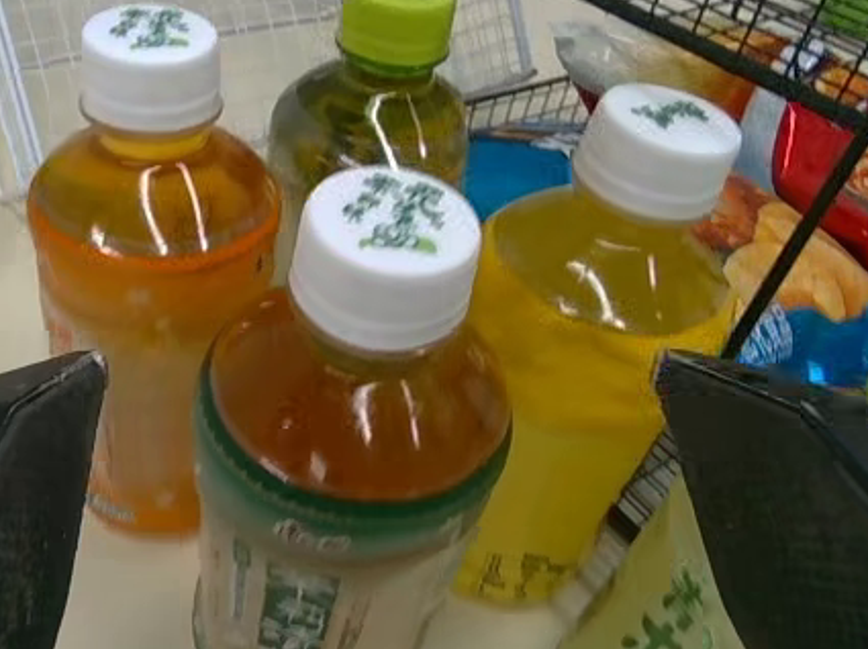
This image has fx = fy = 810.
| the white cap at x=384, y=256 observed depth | 5.1 inches |
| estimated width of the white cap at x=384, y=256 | 1.2 inches |
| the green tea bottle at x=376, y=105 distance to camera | 8.6 inches |
